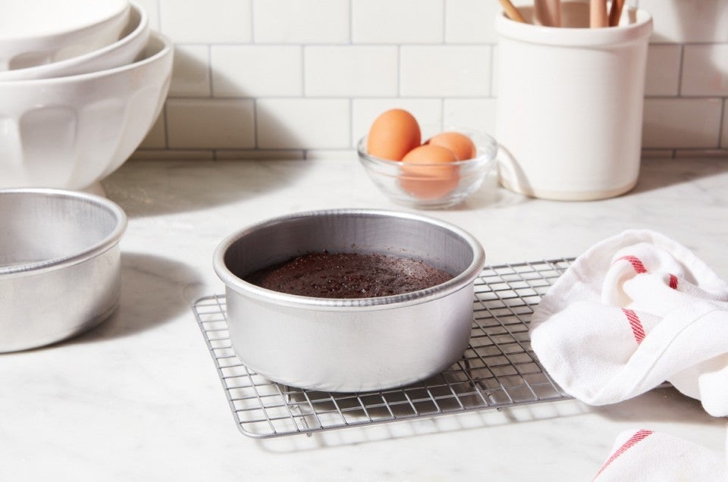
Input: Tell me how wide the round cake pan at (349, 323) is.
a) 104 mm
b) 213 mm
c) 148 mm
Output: c) 148 mm
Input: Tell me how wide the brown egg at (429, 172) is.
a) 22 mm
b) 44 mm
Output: b) 44 mm
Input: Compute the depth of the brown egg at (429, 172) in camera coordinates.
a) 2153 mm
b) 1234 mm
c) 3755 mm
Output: b) 1234 mm
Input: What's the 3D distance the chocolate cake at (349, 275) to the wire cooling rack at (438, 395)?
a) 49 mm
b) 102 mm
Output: b) 102 mm
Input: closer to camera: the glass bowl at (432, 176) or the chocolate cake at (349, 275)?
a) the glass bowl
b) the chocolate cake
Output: b) the chocolate cake
